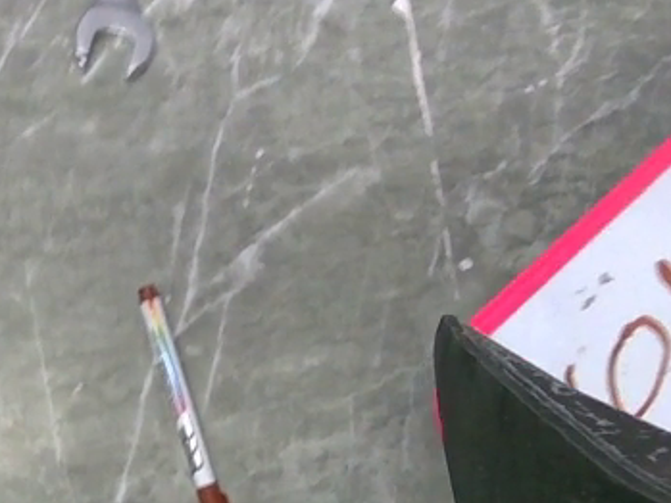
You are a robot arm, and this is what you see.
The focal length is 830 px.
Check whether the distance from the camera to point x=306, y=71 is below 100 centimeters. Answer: yes
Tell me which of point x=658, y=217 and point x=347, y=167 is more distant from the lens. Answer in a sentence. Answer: Measured from the camera, the farther of point x=658, y=217 and point x=347, y=167 is point x=347, y=167.
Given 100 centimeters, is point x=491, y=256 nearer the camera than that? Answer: yes
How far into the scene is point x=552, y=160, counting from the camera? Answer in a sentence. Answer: The scene depth at point x=552, y=160 is 50.3 centimeters.
